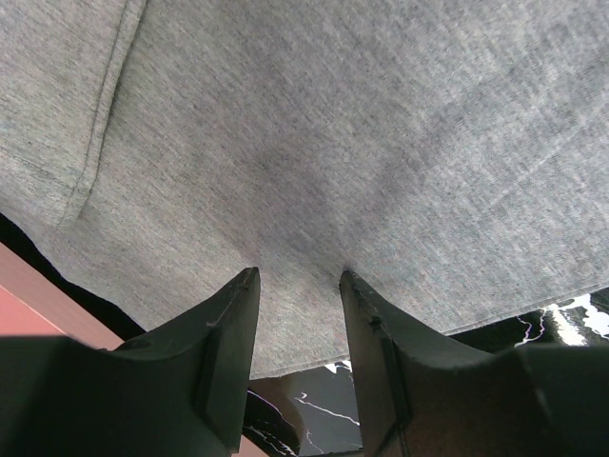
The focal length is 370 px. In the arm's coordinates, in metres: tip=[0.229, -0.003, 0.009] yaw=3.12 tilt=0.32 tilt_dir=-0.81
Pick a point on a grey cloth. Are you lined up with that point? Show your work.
Grey cloth: pixel (415, 145)
Where the gripper would land: (304, 271)
Gap right in the picture ≈ 0.034 m
Gap up in the picture ≈ 0.060 m
Picture right, in the arm's axes = (cos(yaw), sin(yaw)) = (cos(3.12), sin(3.12)) = (-1.000, 0.022)
Picture up, in the arm's axes = (-sin(yaw), cos(yaw)) = (-0.022, -1.000)
Move = gap right × picture right + gap up × picture up = 0.034 × (-1.000, 0.022) + 0.060 × (-0.022, -1.000) = (-0.035, -0.059) m
New position = tip + move = (0.229, -0.003) + (-0.035, -0.059) = (0.194, -0.062) m
Distance to move = √((-0.035)² + (-0.059)²) = 0.069 m
Lined up (within 0.02 m)? 0.069 ≥ 0.02, so no
